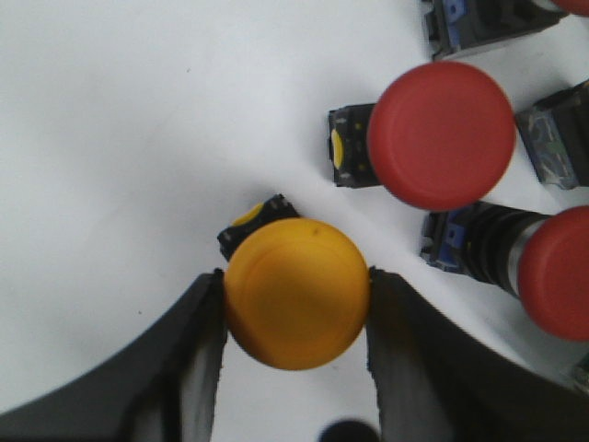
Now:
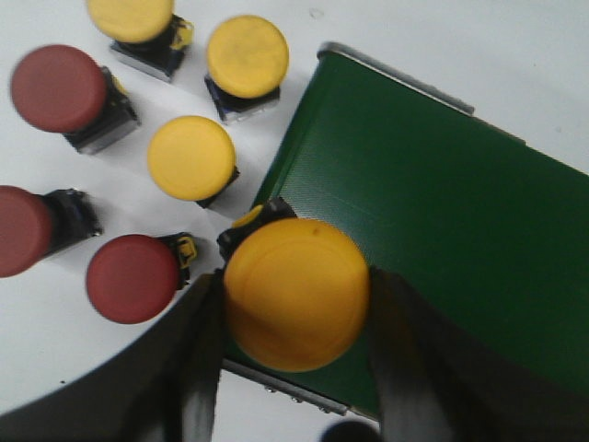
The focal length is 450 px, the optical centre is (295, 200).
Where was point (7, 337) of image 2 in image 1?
hidden
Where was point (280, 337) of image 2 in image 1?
moved
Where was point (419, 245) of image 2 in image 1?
out of view
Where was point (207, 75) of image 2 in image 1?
out of view
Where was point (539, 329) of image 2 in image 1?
out of view
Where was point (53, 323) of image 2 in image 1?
hidden
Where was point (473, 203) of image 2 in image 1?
out of view
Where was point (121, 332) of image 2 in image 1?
hidden
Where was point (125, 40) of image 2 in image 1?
out of view
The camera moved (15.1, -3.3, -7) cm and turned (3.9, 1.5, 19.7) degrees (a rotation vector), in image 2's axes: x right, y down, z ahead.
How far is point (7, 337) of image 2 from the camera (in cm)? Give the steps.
Match in image 1: hidden, so can't triangulate
Depth by eye ≈ 25.4 cm
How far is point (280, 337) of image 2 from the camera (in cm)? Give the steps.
Match in image 1: it moved, so can't triangulate
Depth by eye ≈ 11.5 cm
